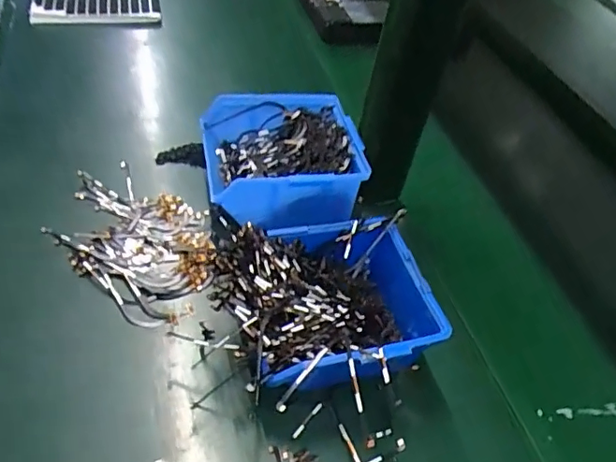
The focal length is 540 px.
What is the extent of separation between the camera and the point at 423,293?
367 mm

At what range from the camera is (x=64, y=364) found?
0.373 metres

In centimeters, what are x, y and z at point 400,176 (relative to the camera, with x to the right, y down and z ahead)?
(8.4, -5.0, 49.1)

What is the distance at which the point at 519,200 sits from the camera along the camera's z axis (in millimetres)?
707

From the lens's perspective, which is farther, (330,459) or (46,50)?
(46,50)

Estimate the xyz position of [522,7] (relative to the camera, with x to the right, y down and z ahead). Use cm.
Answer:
(53.5, -55.6, 133.8)

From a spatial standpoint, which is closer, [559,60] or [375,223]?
[375,223]

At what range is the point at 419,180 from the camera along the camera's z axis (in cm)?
49.7

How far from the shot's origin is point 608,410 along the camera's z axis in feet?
1.318

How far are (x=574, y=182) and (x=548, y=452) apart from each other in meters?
0.419

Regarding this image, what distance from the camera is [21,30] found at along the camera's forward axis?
69.5 centimetres

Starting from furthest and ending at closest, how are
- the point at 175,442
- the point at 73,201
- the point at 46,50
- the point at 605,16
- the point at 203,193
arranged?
1. the point at 605,16
2. the point at 46,50
3. the point at 203,193
4. the point at 73,201
5. the point at 175,442

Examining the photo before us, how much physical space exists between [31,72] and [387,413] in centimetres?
67.1

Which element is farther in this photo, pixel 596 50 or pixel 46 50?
pixel 596 50

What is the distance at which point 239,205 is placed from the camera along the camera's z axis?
0.454m

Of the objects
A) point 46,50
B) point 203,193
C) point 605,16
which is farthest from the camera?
point 605,16

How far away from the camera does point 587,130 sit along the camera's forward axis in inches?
25.74

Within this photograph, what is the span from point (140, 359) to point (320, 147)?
0.226 metres

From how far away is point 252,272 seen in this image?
0.371 metres

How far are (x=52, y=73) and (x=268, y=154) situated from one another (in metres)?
0.435

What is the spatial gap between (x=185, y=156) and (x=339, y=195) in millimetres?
161

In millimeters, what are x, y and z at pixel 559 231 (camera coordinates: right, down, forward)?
(338, 1, 721)

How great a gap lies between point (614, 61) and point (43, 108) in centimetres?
129.3
